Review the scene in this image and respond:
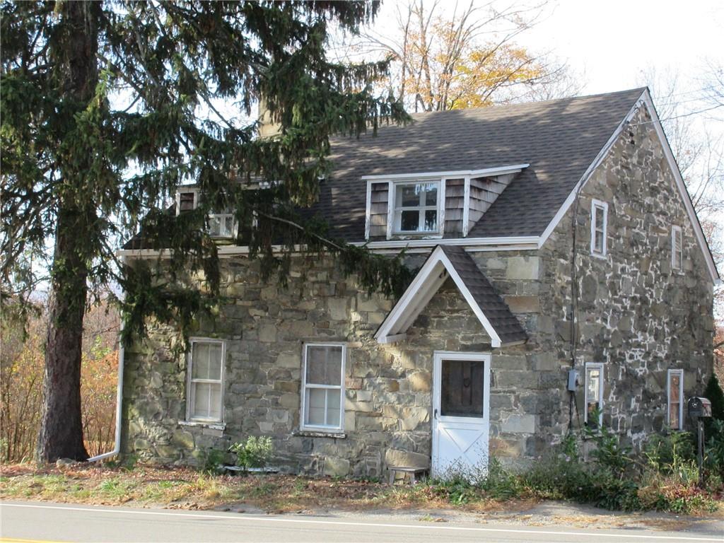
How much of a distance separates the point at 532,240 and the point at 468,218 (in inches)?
52.8

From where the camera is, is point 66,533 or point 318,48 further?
point 318,48

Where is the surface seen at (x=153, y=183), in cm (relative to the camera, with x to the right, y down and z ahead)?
(-312, -132, 1355)

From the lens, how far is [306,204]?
589 inches

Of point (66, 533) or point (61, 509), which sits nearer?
point (66, 533)

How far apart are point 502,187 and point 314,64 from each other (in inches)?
154

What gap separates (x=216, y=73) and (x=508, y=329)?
697 centimetres

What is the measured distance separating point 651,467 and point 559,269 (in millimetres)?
3458

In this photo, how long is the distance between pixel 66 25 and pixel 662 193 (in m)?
12.1

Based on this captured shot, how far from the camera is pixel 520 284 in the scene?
1440 cm

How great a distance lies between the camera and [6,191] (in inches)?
578

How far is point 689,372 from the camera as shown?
19.6 meters

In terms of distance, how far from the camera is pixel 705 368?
20469 mm

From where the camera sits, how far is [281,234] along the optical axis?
15531 millimetres

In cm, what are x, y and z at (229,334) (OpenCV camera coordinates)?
(-251, 120, 1714)

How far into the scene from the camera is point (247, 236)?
54.9ft

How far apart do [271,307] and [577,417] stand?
5811 mm

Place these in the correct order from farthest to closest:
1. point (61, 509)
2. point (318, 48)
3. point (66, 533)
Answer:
point (318, 48)
point (61, 509)
point (66, 533)

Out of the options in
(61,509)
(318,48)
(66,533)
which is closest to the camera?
(66,533)

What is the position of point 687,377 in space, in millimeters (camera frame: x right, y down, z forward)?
(7024, 2296, 19516)

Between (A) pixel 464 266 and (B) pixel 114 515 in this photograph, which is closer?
(B) pixel 114 515

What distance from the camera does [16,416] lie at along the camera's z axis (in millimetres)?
23625

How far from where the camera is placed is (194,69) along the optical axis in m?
15.0
